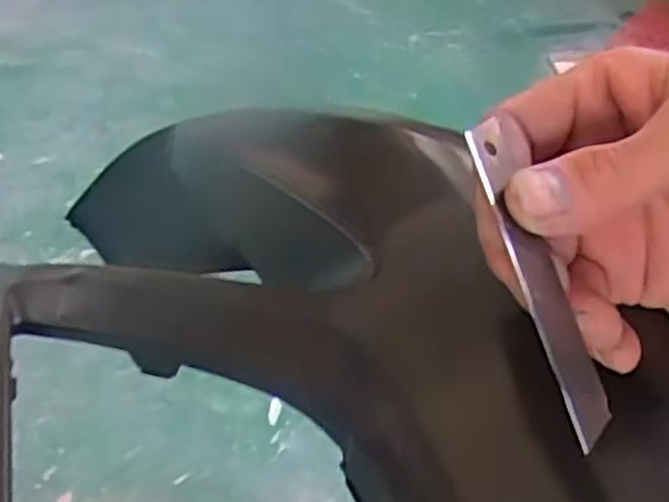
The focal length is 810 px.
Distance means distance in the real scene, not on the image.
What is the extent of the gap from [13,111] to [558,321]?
70.77 inches

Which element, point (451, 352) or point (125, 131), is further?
point (125, 131)

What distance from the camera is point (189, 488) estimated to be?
118.4 centimetres

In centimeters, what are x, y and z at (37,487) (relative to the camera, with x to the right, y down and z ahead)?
(-43.0, 34.4, 117.1)

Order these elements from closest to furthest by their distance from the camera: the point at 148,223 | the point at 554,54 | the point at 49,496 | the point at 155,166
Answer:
the point at 155,166 < the point at 148,223 < the point at 49,496 < the point at 554,54

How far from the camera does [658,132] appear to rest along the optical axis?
232 mm

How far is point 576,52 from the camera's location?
211.9cm

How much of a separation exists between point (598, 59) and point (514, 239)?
6.9 cm

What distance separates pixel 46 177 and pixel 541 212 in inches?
62.05

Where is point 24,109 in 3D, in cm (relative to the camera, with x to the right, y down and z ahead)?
(-69.3, -31.5, 180.3)

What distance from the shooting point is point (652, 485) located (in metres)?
0.282

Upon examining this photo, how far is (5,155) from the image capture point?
169.9 centimetres

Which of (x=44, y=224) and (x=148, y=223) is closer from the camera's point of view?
(x=148, y=223)

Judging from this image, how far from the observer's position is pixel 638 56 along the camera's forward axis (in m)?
0.252

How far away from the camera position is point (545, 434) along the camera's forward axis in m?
0.279

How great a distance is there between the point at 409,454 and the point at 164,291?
15.2cm

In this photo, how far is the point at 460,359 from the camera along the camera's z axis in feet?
0.951

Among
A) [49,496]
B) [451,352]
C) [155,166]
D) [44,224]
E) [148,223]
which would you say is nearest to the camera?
[451,352]

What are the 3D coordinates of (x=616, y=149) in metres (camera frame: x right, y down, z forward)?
(0.080, -0.029, 0.232)

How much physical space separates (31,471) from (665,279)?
1.153 metres

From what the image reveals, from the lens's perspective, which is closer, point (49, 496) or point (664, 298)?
point (664, 298)

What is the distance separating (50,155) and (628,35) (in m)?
1.314

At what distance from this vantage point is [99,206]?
780 mm
